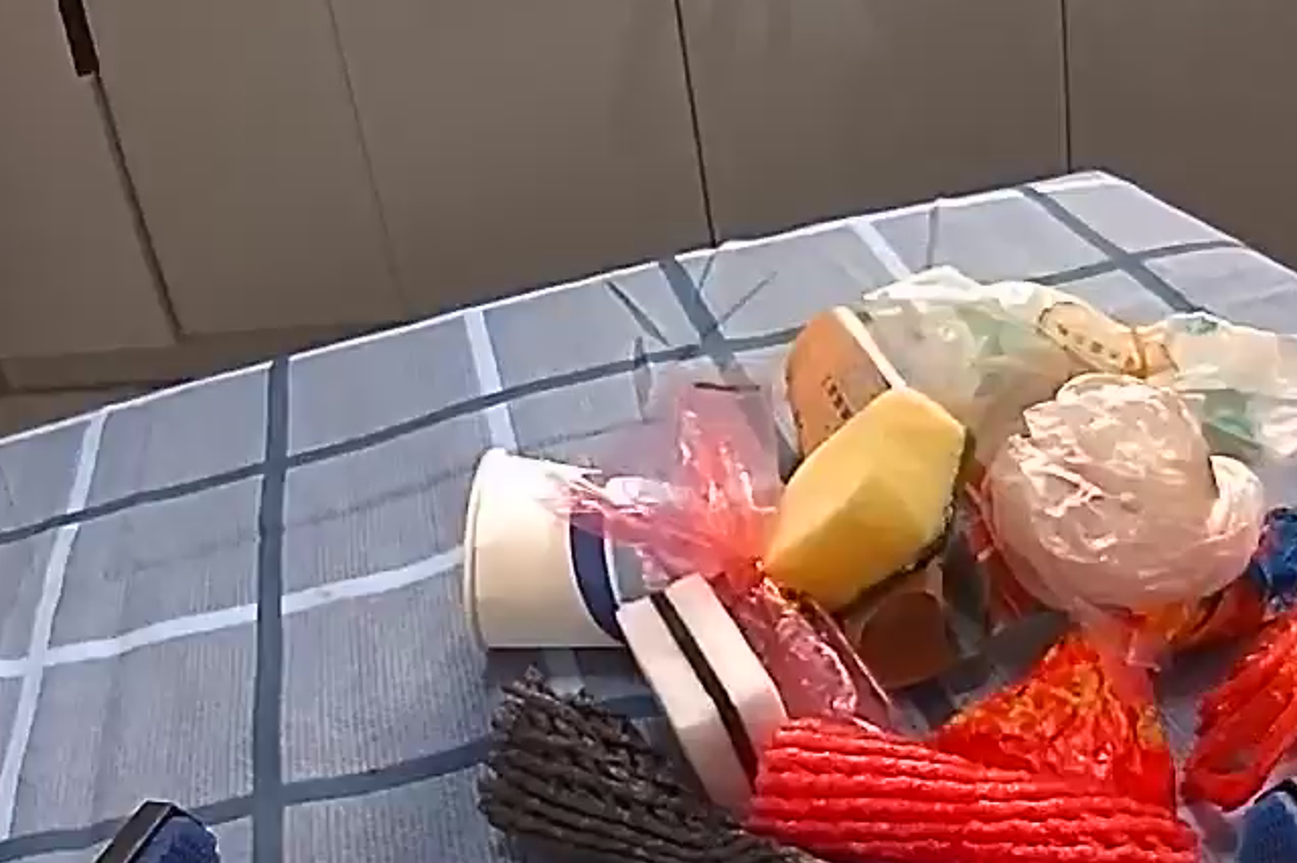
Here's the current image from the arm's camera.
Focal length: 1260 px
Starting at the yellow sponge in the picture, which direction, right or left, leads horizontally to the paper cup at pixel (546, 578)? left
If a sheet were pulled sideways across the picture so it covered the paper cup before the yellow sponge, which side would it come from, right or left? left
